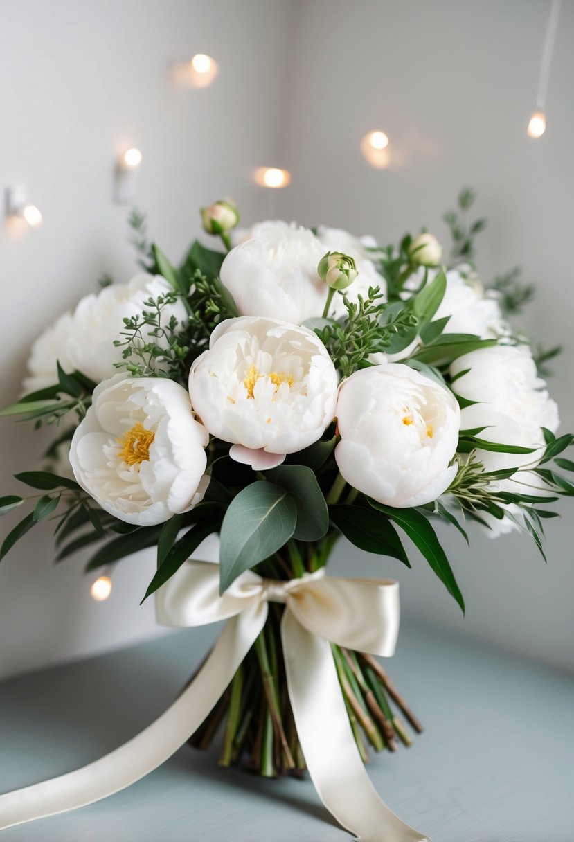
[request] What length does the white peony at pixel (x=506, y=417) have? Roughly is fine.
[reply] ~116 mm.
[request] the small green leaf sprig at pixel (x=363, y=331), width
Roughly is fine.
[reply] ~40 mm.
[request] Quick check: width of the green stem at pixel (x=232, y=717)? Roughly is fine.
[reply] ~7 mm.
